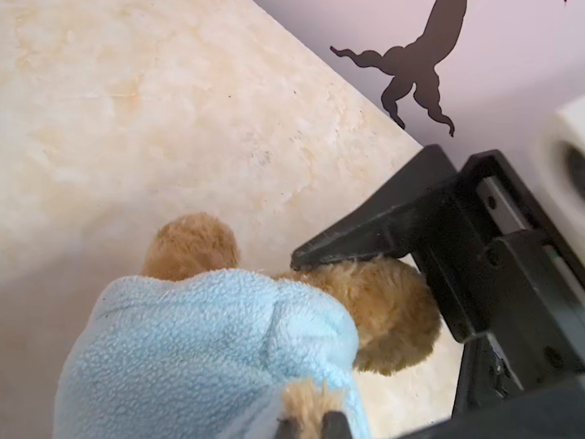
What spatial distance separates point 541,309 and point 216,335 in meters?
0.115

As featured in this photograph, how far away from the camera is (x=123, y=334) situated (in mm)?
133

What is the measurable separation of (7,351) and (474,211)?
28.3 centimetres

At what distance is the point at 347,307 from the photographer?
17.7 centimetres

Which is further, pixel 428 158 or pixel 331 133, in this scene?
pixel 331 133

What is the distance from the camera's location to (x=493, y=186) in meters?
0.175

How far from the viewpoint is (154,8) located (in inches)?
20.74

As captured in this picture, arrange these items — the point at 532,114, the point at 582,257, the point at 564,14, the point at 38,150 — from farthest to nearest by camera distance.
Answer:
the point at 532,114 > the point at 564,14 > the point at 38,150 > the point at 582,257

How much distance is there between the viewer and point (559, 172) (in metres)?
0.112

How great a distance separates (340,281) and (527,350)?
78mm

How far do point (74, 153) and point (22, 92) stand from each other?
0.075 m

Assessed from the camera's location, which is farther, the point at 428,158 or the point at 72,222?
the point at 72,222

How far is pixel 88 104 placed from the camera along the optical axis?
15.55 inches

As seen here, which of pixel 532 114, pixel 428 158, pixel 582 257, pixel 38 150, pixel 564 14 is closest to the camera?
pixel 582 257

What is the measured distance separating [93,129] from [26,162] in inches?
2.58

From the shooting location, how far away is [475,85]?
2.090 ft

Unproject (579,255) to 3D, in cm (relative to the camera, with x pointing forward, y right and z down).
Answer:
(15.2, 10.9, 1.3)

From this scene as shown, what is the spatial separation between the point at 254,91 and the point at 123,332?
0.434 meters

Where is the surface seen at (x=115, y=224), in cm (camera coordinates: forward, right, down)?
(34.1, -14.4, 0.3)

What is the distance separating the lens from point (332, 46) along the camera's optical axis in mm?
709

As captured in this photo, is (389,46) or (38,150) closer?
(38,150)

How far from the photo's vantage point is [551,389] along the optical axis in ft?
0.436

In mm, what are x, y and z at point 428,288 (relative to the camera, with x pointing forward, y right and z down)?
(203, 68, 32)
